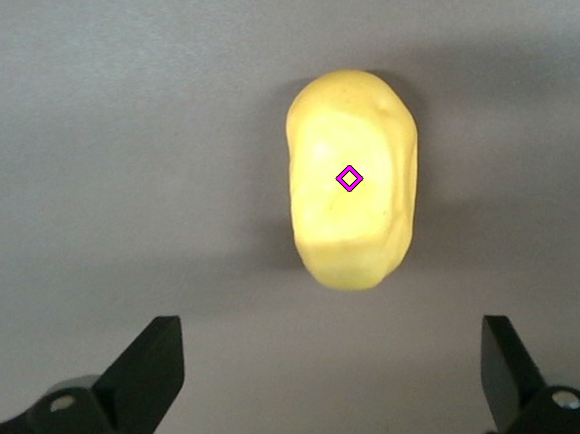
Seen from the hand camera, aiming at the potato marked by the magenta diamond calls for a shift up.
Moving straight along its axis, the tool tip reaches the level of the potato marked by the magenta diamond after 1.8 inches.
